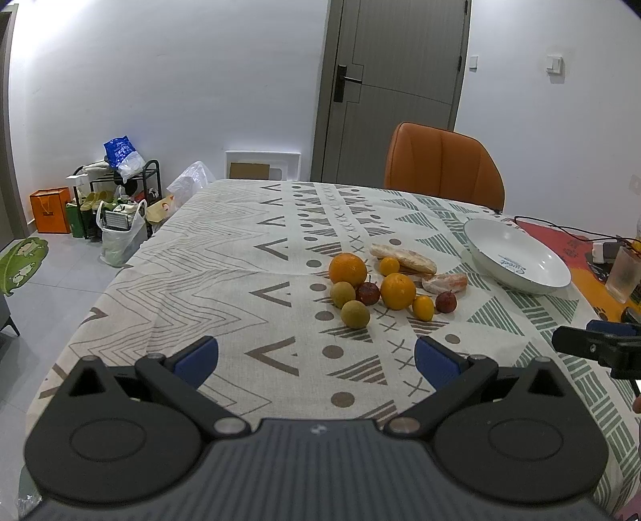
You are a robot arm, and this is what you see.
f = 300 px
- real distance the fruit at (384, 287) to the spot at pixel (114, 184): 1.96 metres
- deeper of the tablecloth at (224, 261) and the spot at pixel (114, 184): The spot at pixel (114, 184)
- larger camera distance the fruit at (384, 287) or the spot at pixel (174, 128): The spot at pixel (174, 128)
